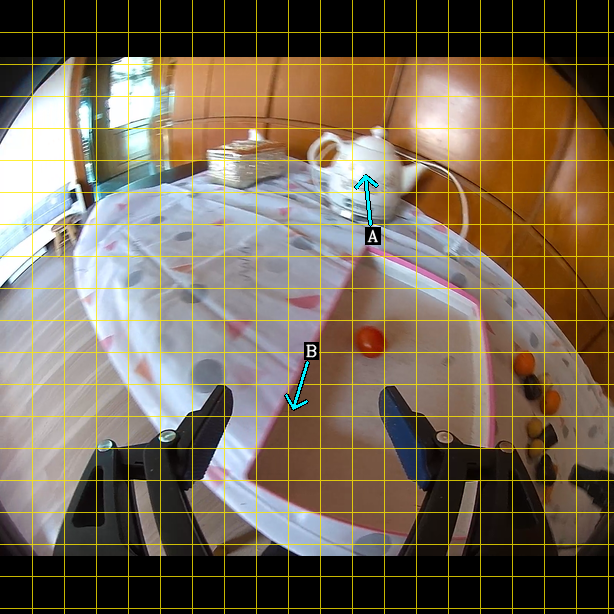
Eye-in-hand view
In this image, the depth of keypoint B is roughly 0.177 metres.
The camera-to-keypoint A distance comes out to 0.354 metres.
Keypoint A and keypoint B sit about 0.393 metres from each other.
